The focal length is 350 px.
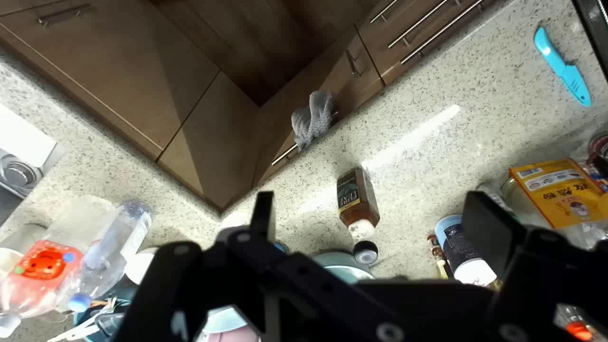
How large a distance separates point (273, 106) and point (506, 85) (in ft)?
2.881

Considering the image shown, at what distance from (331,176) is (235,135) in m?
0.526

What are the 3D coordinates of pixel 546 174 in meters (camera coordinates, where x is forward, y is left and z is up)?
(0.685, -0.473, -0.004)

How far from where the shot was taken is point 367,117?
66.9cm

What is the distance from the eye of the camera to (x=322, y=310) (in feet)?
0.257

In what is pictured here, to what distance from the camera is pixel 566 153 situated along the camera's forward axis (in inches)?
27.69

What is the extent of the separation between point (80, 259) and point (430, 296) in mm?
751

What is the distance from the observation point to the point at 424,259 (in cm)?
88.3

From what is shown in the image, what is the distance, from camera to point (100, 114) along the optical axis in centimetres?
75.0

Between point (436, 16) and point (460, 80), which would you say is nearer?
point (460, 80)

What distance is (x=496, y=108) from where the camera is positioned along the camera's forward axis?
0.653 m

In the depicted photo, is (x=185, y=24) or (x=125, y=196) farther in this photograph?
(x=185, y=24)

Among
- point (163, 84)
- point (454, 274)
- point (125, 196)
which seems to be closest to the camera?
point (454, 274)

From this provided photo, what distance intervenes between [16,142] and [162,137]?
1.199ft

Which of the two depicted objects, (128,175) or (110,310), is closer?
(128,175)

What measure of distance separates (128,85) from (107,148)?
24.0cm

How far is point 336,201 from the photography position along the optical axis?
0.783m

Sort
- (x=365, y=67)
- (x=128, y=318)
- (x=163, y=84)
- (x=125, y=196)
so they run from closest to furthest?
(x=128, y=318) → (x=125, y=196) → (x=365, y=67) → (x=163, y=84)

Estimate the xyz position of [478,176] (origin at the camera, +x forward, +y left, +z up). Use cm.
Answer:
(74.0, -36.7, -1.1)

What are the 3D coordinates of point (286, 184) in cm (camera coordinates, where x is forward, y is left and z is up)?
(75.9, 4.3, -2.7)

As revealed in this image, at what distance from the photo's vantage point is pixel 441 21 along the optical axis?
0.689 meters

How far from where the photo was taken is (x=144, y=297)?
88mm

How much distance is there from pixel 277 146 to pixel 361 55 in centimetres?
33.6
